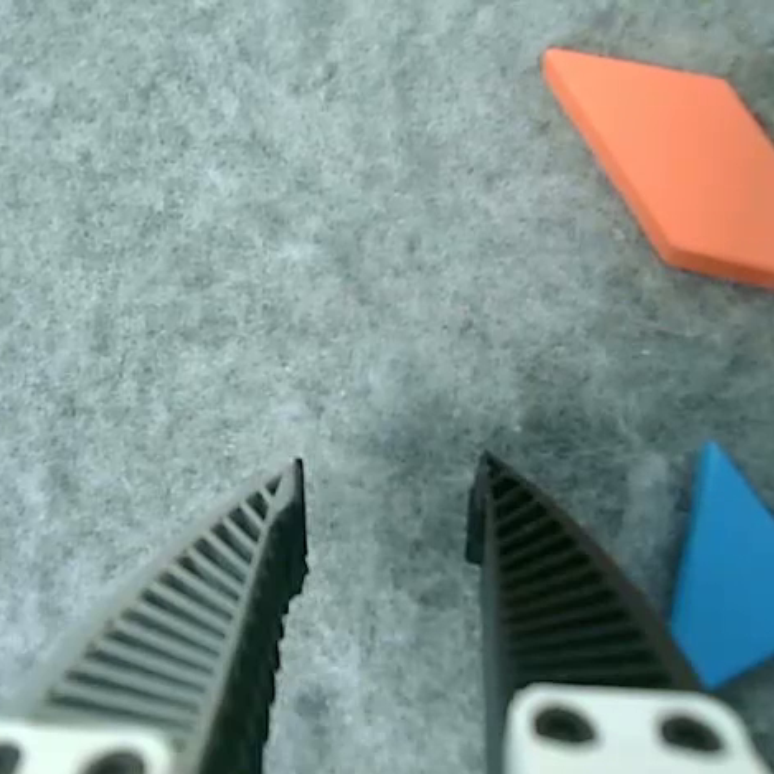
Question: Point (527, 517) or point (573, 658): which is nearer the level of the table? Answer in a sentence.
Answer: It's point (527, 517).

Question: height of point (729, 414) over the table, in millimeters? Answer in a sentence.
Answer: It's 0 mm up.

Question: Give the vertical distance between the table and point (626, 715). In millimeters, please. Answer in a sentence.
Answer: Its height is 67 mm.

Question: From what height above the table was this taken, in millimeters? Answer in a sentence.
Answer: It's 148 mm up.

